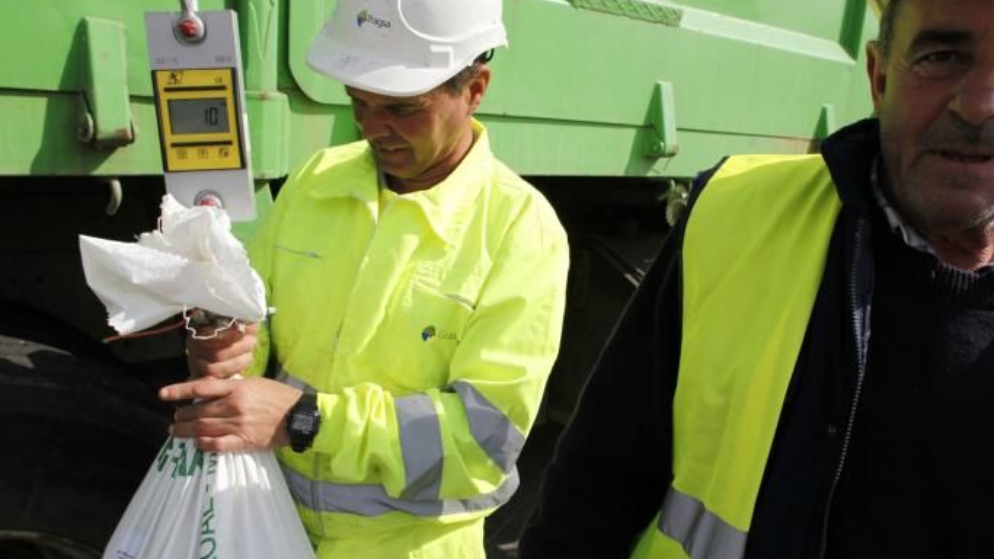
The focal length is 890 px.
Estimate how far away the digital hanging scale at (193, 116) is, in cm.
126.3
